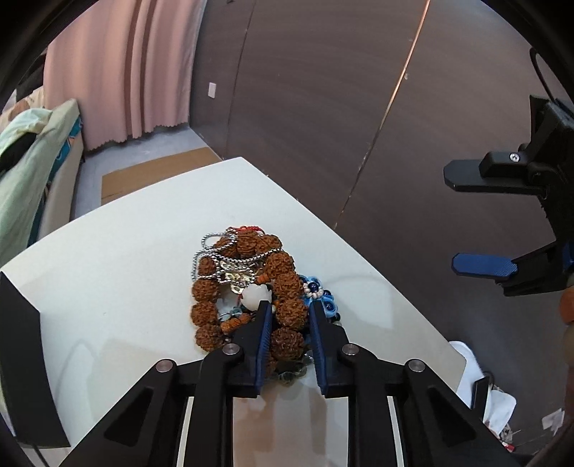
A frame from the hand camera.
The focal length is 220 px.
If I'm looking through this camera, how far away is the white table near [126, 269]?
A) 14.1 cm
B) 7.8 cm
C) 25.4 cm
A

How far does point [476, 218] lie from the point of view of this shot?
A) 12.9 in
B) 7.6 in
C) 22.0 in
A

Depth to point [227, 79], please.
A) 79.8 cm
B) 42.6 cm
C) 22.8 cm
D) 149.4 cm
A

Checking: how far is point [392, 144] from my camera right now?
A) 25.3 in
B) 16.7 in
B

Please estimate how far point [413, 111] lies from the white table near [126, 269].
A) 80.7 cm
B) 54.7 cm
B

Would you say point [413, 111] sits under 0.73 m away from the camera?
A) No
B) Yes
B

